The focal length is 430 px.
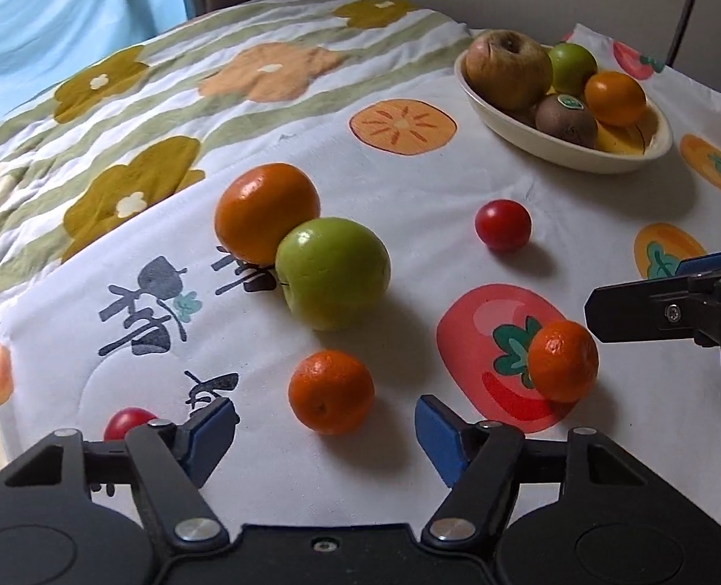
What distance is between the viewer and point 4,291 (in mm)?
511

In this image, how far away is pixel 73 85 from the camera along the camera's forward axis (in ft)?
2.768

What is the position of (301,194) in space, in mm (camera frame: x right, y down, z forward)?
(-32, -55, 234)

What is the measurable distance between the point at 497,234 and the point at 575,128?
0.124 meters

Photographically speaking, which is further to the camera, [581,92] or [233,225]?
[581,92]

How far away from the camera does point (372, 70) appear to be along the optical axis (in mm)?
770

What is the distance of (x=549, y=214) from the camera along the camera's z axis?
0.273 meters

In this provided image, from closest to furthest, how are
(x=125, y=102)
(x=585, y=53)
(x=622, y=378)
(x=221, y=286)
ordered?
(x=622, y=378) → (x=221, y=286) → (x=585, y=53) → (x=125, y=102)

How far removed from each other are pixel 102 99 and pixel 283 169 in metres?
0.868

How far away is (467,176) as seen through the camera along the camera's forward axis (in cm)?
29.5

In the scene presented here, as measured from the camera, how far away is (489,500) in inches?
2.76

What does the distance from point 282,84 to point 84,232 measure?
449 millimetres

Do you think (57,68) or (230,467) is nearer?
(230,467)

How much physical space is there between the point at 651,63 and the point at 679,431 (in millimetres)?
437

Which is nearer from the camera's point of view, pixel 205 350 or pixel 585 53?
pixel 205 350

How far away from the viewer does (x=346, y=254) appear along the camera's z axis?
199mm

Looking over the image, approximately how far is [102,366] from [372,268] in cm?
16.4

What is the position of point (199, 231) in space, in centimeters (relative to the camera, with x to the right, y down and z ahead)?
(-10.7, -4.1, 27.4)

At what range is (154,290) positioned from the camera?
0.246 metres

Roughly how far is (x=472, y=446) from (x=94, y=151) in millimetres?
842

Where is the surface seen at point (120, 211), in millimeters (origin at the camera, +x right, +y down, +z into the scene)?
(-360, -126, 572)

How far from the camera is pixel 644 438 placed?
18.2 cm

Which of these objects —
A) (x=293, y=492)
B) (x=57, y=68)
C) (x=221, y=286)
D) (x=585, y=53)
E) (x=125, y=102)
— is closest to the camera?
(x=293, y=492)
